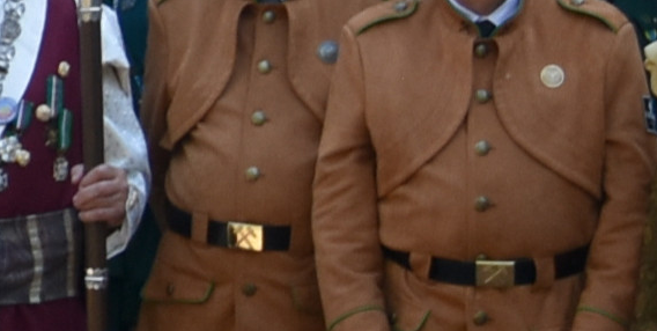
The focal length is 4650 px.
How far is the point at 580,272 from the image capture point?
10.2 m

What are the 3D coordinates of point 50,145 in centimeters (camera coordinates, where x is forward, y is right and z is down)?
(1056, -63, -5)

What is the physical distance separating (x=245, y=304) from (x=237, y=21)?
73 centimetres

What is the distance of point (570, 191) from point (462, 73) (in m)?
0.37

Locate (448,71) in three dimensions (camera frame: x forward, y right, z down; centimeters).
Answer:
(1030, 26, -21)

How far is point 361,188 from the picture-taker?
10303 millimetres

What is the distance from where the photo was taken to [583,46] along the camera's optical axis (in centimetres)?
1027

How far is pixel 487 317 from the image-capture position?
10118mm

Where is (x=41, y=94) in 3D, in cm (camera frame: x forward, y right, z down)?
(1058, -65, -16)

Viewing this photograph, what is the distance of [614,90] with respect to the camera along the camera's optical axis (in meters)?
10.3

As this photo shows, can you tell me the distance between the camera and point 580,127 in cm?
1017

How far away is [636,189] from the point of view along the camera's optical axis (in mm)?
10170

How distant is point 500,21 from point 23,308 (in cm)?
128

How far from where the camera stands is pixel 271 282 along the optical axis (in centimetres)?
1083

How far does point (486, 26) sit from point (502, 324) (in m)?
0.67

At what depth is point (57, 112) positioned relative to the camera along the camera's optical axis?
10581 mm

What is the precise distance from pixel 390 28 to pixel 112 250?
2.86 feet

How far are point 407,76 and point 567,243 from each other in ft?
1.72
